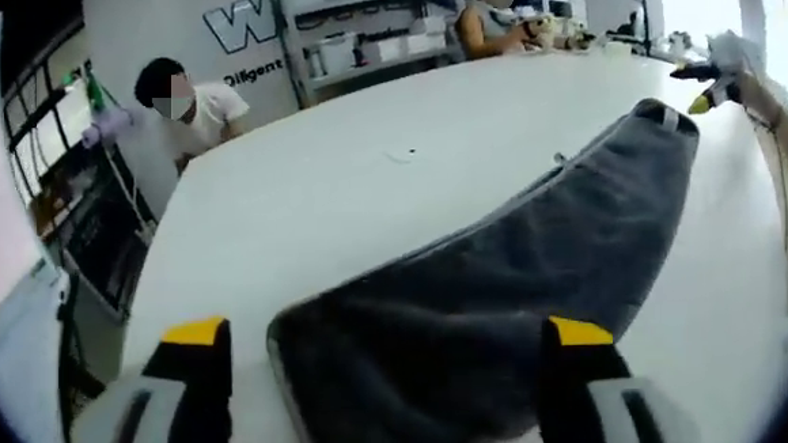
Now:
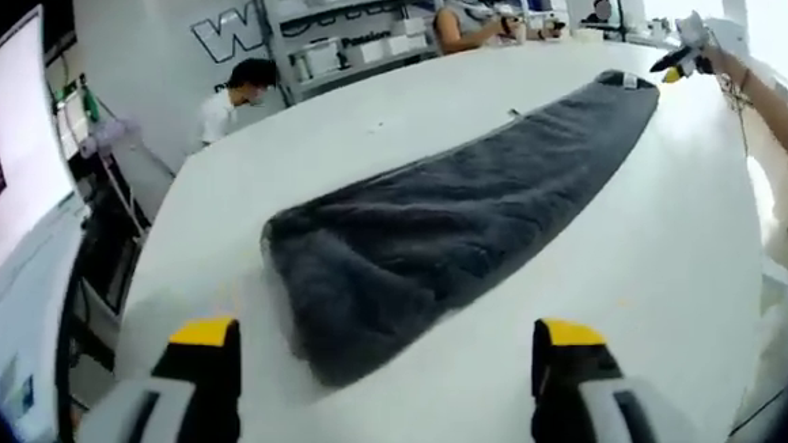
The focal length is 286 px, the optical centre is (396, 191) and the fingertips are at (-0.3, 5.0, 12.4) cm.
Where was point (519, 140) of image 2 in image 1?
[572, 204]
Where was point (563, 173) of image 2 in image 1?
[623, 260]
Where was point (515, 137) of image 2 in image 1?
[567, 199]
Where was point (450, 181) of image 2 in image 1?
[496, 270]
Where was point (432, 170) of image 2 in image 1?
[476, 250]
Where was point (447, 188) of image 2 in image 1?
[497, 281]
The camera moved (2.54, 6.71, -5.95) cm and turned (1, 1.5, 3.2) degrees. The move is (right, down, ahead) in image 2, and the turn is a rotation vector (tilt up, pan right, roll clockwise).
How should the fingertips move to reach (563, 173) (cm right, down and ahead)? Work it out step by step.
In image 1: (623, 260)
Lens distortion: too large to triangulate
Estimated depth ≈ 23.8 cm
Right of the camera ≈ 15.9 cm
Down from the camera ≈ -1.8 cm
Offset = (right, down, depth) − fingertips = (15.9, -1.8, 23.8) − (-0.3, 5.0, 12.4) = (16.2, -6.8, 11.4) cm
Would closing now pinch that exact spot? no
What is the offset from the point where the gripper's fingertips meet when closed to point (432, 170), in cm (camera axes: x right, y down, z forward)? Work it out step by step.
In image 1: (476, 250)
Lens distortion: small
With the camera's turn undone = (476, 250) rotated by (-1, -1.5, -3.2) degrees = (472, 250)
Parallax in y = 250 − 170 = 80 px
Pixels from centre = 250 − 191 = 59 px
Depth = (focal length × move down − pixels from centre × move ahead) / parallax = (286 × 6.71 − 59 × (-5.95)) / 80 = (1919.06 − (-351.05)) / 80 = 2270.11 / 80 = 28.4 cm
Right of the camera = (x − centre x) × depth / focal length = (432 − 396) × 28.4 / 286 = 3.6 cm
Down from the camera = (y − centre y) × depth / focal length = (170 − 191) × 28.4 / 286 = -2.1 cm
Offset = (right, down, depth) − fingertips = (3.6, -2.1, 28.4) − (-0.3, 5.0, 12.4) = (3.9, -7.1, 16.0) cm
Would closing now pinch that exact spot? no
